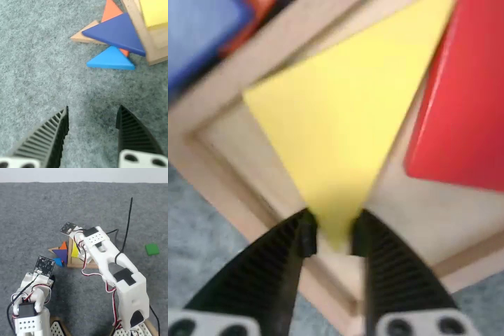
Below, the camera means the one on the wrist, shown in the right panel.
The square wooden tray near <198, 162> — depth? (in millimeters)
117 mm
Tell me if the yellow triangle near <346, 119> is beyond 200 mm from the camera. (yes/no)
No
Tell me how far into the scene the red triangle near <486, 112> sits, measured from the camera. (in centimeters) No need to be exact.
11 cm
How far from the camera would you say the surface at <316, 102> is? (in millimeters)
109 mm
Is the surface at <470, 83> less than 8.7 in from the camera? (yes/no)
Yes
